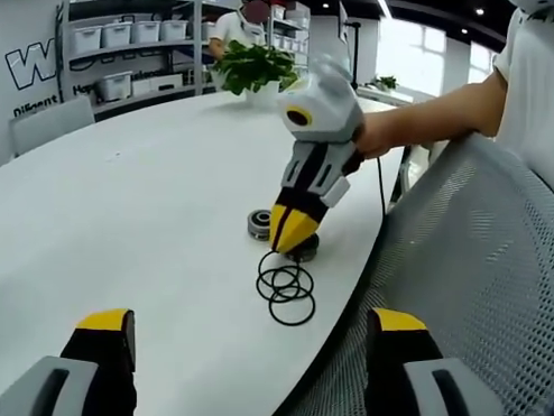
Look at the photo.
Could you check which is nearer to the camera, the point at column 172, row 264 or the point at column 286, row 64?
The point at column 172, row 264
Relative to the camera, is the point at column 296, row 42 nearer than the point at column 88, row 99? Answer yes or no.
No
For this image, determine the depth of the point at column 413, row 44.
377.6 centimeters
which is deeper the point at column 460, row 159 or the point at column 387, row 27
The point at column 387, row 27
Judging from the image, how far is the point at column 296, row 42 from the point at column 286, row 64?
386.1 centimeters
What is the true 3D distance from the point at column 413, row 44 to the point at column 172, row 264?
611.2 centimeters
